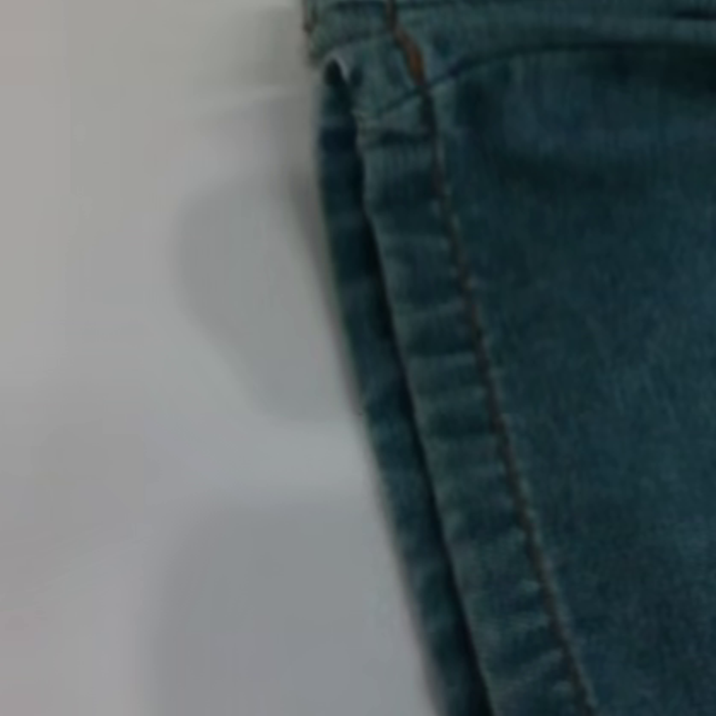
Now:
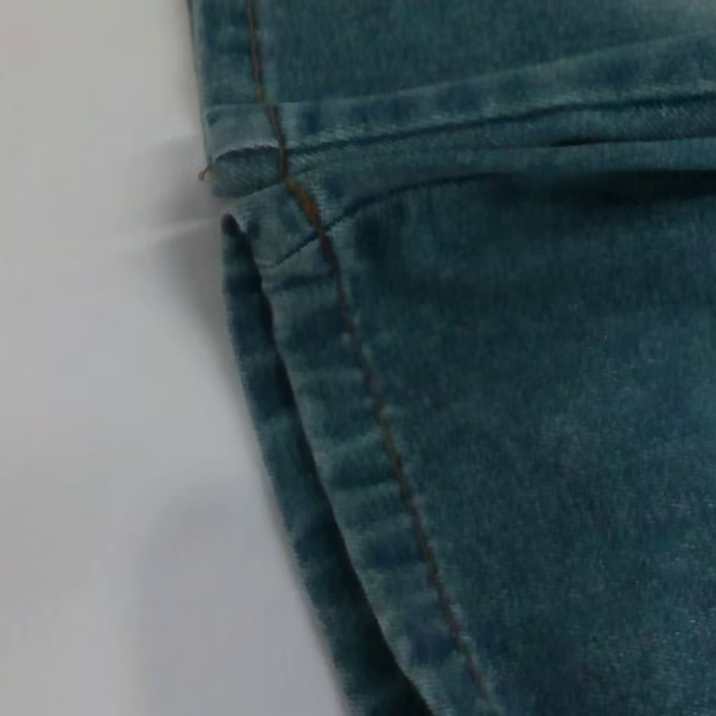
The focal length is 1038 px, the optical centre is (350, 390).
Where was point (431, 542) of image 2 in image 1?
[506, 415]
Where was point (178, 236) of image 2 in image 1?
[274, 99]
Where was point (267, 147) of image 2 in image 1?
[375, 1]
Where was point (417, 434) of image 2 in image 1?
[500, 308]
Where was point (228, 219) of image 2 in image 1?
[331, 66]
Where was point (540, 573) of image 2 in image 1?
[615, 455]
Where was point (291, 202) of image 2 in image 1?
[396, 54]
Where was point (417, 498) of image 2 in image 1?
[494, 371]
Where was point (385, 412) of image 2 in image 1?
[469, 284]
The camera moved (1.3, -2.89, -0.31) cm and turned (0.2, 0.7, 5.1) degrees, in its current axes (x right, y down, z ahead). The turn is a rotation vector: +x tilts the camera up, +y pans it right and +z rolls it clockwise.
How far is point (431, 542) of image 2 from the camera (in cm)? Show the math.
Same point in image 1: (506, 415)
Lens distortion: small
Corrected for the turn = (506, 415) rotated by (-0.2, -0.7, -5.1) degrees = (495, 405)
Disparity in y = 405 − 542 = -137 px
Pixels from centre = 405 − 390 = 15 px
Depth = (focal length × move down − pixels from centre × move ahead) ÷ disparity = (1038 × (-2.89) − 15 × (-0.31)) ÷ (-137) = (-2999.82 − (-4.65)) ÷ (-137) = -2995.17 ÷ (-137) = 21.9 cm
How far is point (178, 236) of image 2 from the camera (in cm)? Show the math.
Same point in image 1: (274, 99)
Lens distortion: small
Corrected for the turn = (274, 99) rotated by (-0.2, -0.7, -5.1) degrees = (236, 111)
Disparity in y = 111 − 236 = -125 px
Pixels from centre = 111 − 390 = -279 px
Depth = (focal length × move down − pixels from centre × move ahead) ÷ disparity = (1038 × (-2.89) − (-279) × (-0.31)) ÷ (-125) = (-2999.82 − 86.49) ÷ (-125) = -3086.31 ÷ (-125) = 24.7 cm
